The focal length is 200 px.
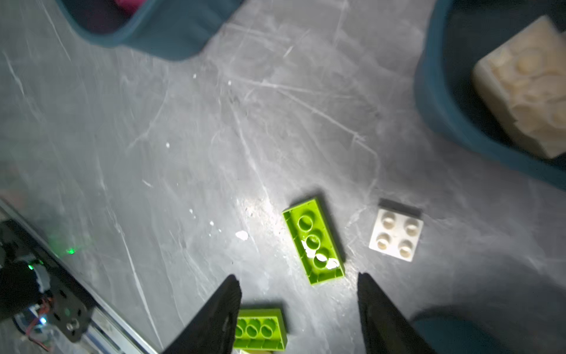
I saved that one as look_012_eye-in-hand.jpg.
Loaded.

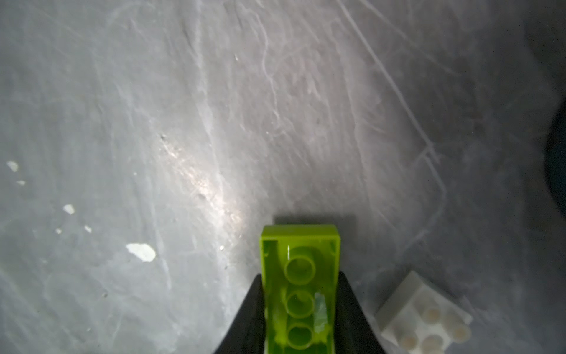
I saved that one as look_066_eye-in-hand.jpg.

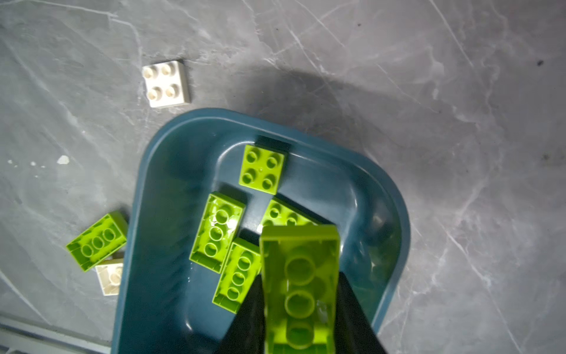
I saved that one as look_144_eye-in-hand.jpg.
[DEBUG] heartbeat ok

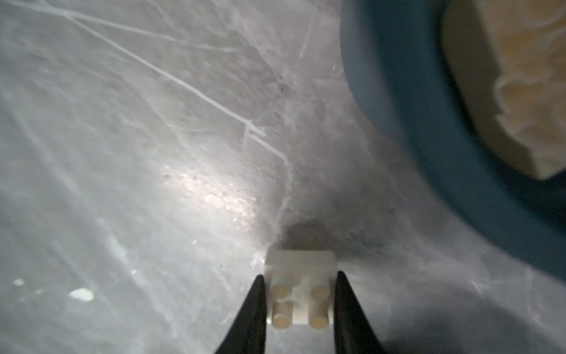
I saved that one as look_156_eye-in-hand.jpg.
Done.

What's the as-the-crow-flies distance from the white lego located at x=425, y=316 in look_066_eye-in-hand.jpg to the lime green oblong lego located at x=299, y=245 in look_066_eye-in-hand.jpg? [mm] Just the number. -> 64
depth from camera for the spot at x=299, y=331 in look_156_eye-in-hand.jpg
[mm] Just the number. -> 121
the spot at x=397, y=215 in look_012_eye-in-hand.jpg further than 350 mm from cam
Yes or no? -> no
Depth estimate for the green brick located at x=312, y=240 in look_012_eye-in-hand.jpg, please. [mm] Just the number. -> 171
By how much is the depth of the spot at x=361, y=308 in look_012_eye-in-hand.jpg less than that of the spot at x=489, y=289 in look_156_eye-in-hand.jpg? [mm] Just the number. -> 25
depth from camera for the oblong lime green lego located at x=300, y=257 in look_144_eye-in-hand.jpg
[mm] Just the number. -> 74
